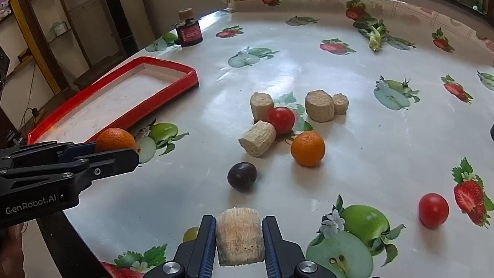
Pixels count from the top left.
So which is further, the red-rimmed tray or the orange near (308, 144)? the red-rimmed tray
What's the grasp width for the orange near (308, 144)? 3.3 cm
